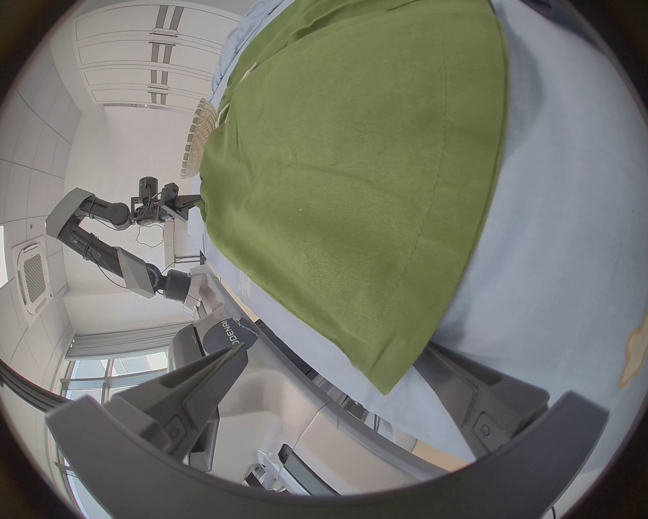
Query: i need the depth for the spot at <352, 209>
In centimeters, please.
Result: 9.7
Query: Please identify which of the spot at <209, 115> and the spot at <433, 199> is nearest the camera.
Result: spot at <433, 199>
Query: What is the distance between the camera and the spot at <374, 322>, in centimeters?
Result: 8.5
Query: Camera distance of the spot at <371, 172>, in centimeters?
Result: 8.8
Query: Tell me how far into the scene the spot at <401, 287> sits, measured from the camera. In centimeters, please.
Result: 7.7
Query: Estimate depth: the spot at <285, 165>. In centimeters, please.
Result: 13.8
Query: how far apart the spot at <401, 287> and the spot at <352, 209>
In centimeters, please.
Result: 5.0
